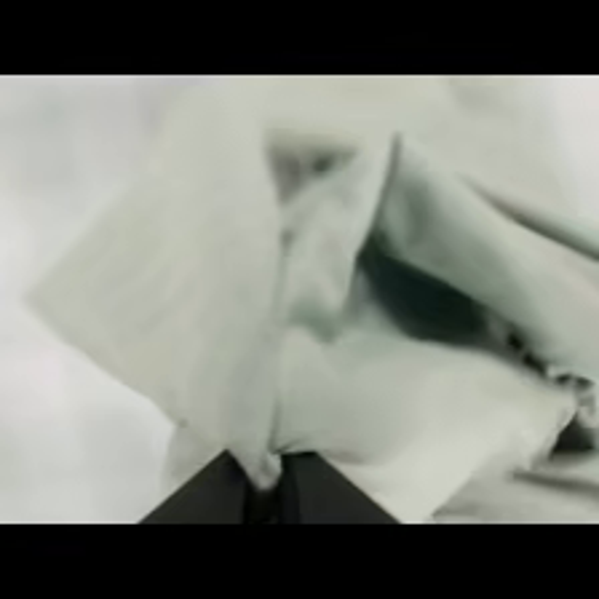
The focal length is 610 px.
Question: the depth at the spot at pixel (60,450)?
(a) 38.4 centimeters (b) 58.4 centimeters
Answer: (a)

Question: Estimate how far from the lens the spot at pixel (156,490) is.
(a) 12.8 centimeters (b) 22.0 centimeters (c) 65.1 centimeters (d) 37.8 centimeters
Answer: (d)

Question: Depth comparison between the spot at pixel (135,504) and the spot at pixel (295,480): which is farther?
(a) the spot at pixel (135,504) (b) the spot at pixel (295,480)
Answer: (a)

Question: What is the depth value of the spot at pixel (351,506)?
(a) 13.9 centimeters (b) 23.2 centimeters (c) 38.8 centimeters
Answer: (a)

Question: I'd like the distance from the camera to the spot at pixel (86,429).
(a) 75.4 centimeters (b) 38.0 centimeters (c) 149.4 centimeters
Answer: (b)

